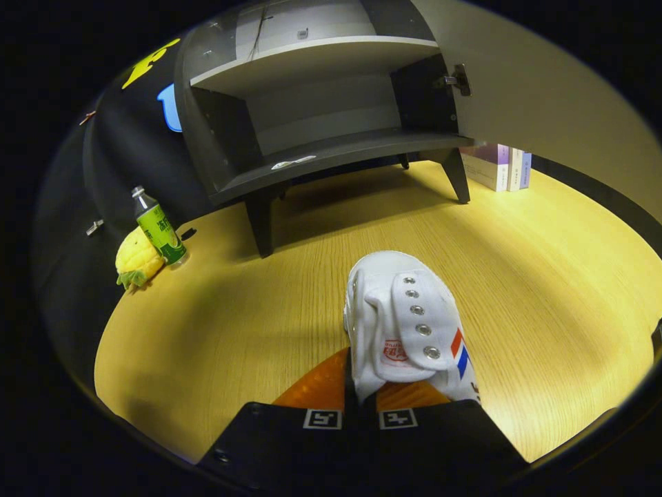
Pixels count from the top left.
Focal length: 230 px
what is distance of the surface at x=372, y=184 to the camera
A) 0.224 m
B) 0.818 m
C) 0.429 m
C)
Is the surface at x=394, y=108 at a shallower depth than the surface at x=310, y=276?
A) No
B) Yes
A)
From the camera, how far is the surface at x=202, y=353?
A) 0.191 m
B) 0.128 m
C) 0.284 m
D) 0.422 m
A)
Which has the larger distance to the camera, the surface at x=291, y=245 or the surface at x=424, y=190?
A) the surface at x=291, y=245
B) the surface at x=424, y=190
B)
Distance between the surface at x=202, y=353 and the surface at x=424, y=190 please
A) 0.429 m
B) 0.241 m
A)
